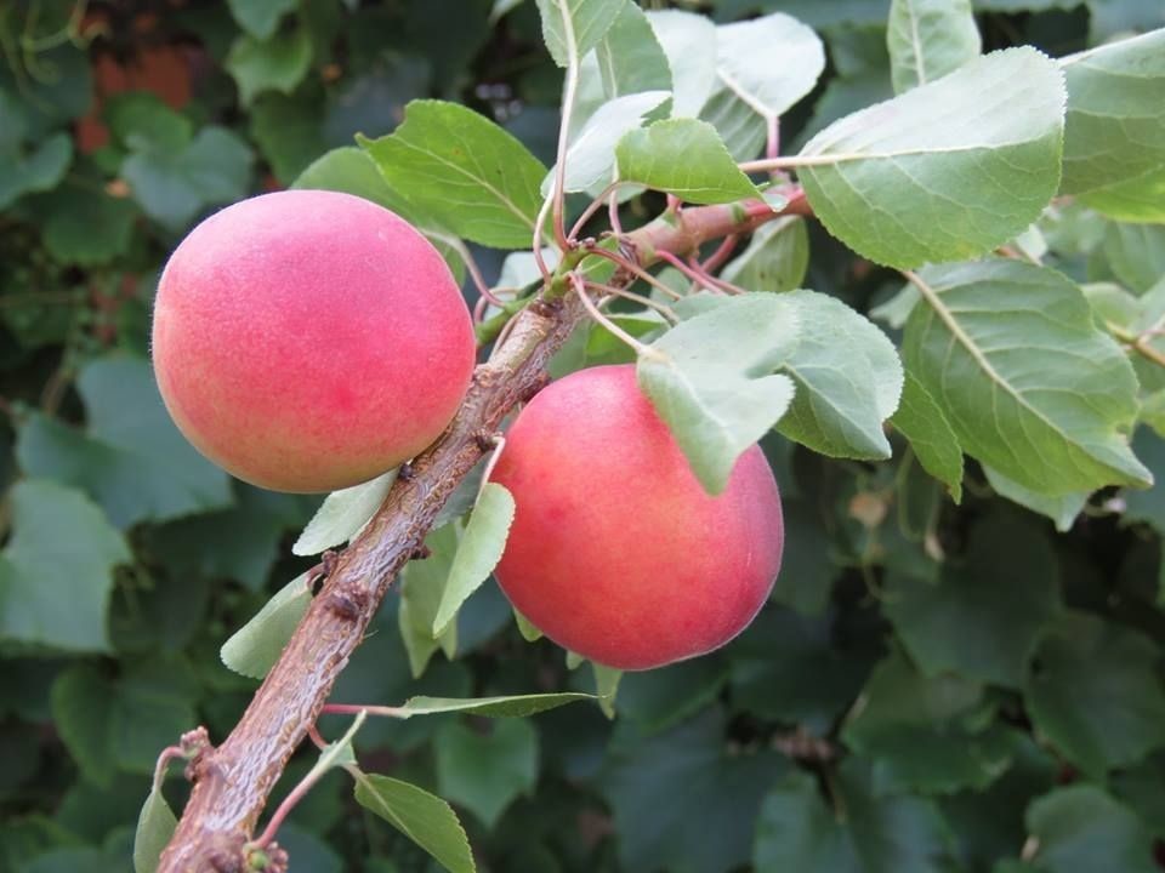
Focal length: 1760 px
Q1. Looking at the picture, what's the actual width of the blushed fruit @ 311,341 in metres? Leave out the unit.
A1. 0.051

Q2. Length of the straight line joining the blushed fruit @ 311,341 and the leaf @ 943,164 in metres? Leave out the unit.
A2. 0.105

Q3. Depth reading at the leaf @ 943,164 in metres? Leave out the unit.
A3. 0.283

